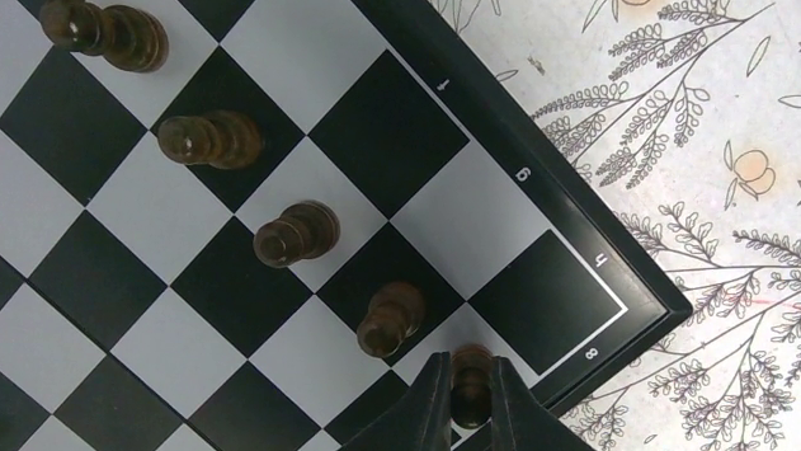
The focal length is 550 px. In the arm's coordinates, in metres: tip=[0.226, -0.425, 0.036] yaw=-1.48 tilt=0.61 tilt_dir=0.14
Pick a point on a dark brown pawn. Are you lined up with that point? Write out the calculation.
Dark brown pawn: at (471, 375)
Going straight down, the gripper lands at: (474, 367)
Error right in the image ~ 0.000 m
Error up in the image ~ 0.001 m
Image right, in the arm's axes = (cos(yaw), sin(yaw)) = (cos(-1.48), sin(-1.48)) = (0.091, -0.996)
Image up, in the arm's axes = (-sin(yaw), cos(yaw)) = (0.996, 0.091)
Move = error right * image right + error up * image up = 0.000 * (0.091, -0.996) + 0.001 * (0.996, 0.091) = (0.001, 0.000) m
Target = tip + move = (0.226, -0.425) + (0.001, 0.000) = (0.227, -0.425) m
Distance to move = sqrt(0.001**2 + 0.000**2) = 0.001 m
Lined up (within 0.02 m)? 0.001 < 0.02, so yes
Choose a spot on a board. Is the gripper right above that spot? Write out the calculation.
Board: at (537, 203)
Going straight down, the gripper lands at: (474, 367)
Error right in the image ~ 0.017 m
Error up in the image ~ 0.043 m
Image right, in the arm's axes = (cos(yaw), sin(yaw)) = (cos(-1.48), sin(-1.48)) = (0.091, -0.996)
Image up, in the arm's axes = (-sin(yaw), cos(yaw)) = (0.996, 0.091)
Move = error right * image right + error up * image up = 0.017 * (0.091, -0.996) + 0.043 * (0.996, 0.091) = (0.044, -0.013) m
Target = tip + move = (0.226, -0.425) + (0.044, -0.013) = (0.270, -0.438) m
Distance to move = sqrt(0.044**2 + (-0.013)**2) = 0.046 m
Lined up (within 0.02 m)? 0.046 >= 0.02, so no
